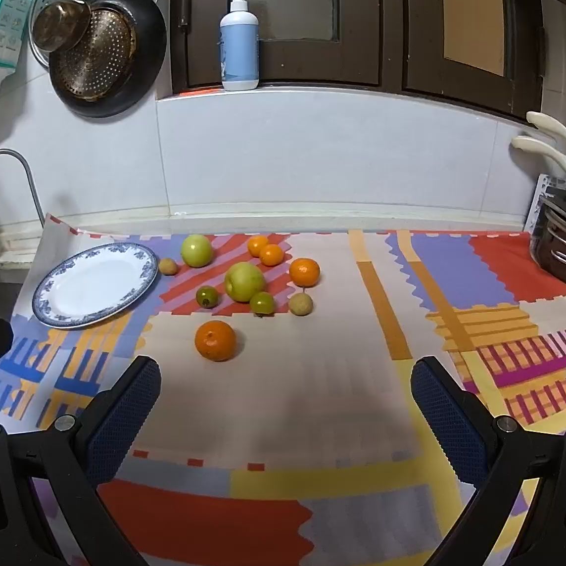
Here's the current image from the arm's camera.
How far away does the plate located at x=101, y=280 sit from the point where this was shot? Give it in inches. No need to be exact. Depth: 16 inches.
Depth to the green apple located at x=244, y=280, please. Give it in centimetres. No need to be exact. Close to 36 centimetres.
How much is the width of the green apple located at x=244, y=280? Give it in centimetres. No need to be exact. 5 centimetres
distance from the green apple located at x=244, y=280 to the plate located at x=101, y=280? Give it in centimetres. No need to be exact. roughly 24 centimetres
